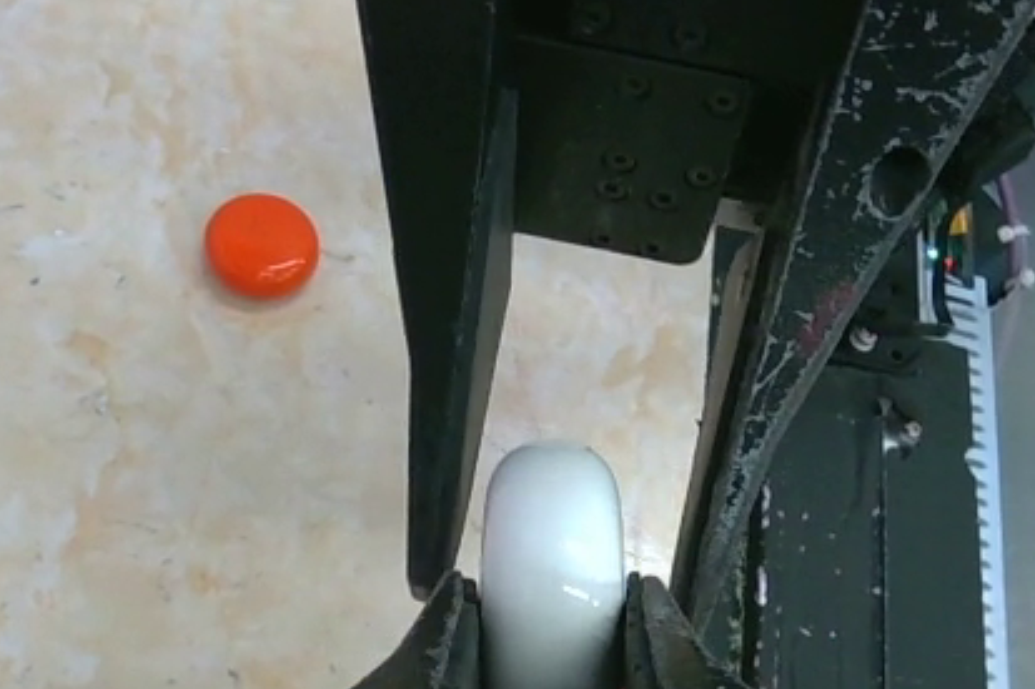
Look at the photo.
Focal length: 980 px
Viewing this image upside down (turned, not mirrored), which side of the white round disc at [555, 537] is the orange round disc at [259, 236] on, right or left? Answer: right
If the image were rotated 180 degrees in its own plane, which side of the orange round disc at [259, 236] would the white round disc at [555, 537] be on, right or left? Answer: left
